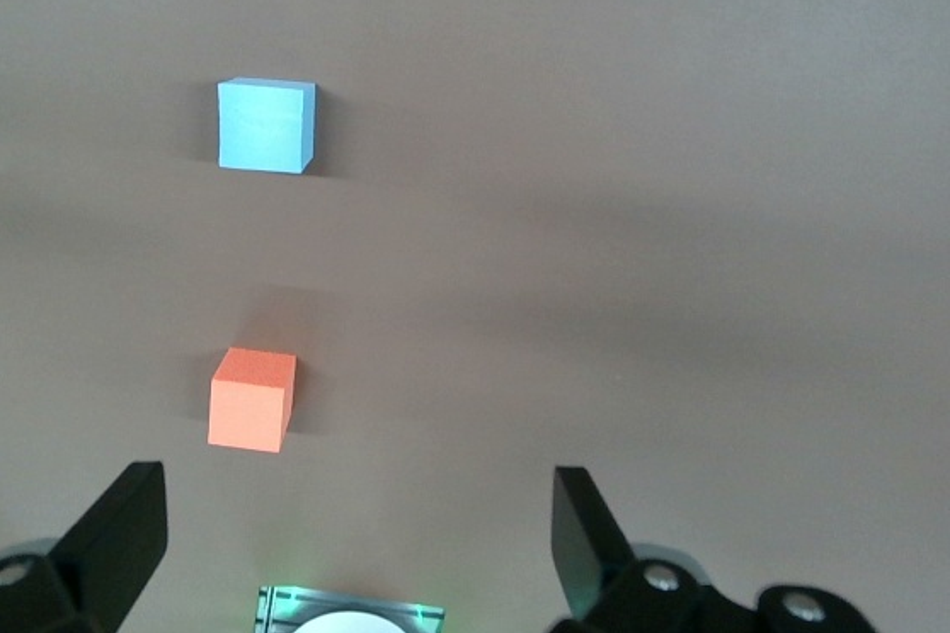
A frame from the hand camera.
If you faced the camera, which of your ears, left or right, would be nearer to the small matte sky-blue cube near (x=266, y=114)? right
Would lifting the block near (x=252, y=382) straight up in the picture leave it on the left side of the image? yes
